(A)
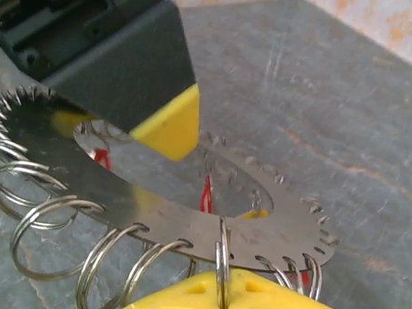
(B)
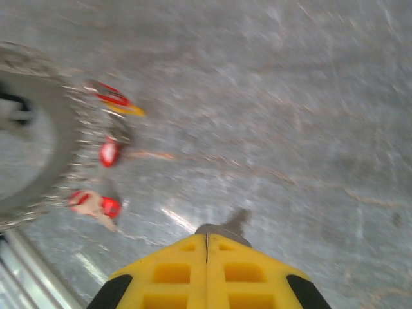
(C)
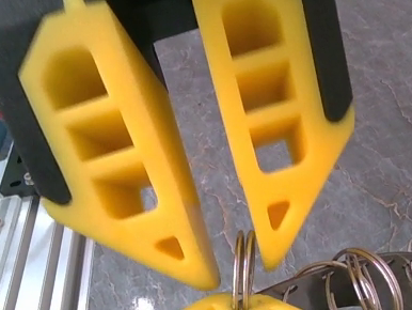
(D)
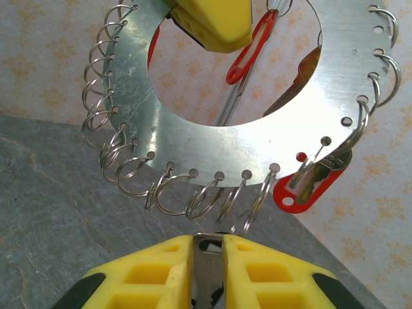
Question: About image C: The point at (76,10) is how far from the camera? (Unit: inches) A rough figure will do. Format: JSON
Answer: {"answer_in": 3}

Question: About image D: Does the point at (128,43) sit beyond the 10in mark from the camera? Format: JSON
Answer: {"answer": false}

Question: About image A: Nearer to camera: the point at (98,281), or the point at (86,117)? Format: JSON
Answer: {"answer": "point at (86,117)"}

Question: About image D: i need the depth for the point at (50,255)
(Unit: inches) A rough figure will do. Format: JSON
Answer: {"answer_in": 13}

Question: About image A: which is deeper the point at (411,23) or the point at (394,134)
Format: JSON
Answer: {"answer": "point at (411,23)"}

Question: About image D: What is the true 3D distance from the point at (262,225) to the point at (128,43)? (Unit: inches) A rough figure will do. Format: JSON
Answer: {"answer_in": 21}

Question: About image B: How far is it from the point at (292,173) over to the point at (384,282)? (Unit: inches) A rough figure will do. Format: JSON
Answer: {"answer_in": 3}

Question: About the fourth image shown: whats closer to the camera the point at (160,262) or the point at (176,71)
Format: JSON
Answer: {"answer": "point at (160,262)"}

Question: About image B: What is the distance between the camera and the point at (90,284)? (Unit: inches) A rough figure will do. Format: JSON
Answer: {"answer_in": 11}

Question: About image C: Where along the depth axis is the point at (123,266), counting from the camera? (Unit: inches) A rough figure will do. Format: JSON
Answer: {"answer_in": 13}

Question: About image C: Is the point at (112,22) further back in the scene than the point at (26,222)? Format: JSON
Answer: {"answer": false}

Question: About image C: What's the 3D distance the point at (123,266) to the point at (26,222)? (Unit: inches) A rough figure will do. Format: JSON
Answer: {"answer_in": 5}

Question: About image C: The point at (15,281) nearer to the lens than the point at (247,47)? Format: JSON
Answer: {"answer": false}

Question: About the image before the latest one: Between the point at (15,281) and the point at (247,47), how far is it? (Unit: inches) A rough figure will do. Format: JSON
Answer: {"answer_in": 13}

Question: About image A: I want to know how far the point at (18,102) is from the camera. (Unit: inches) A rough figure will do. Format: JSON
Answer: {"answer_in": 6}

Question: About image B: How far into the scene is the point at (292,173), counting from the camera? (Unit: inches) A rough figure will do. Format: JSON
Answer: {"answer_in": 7}

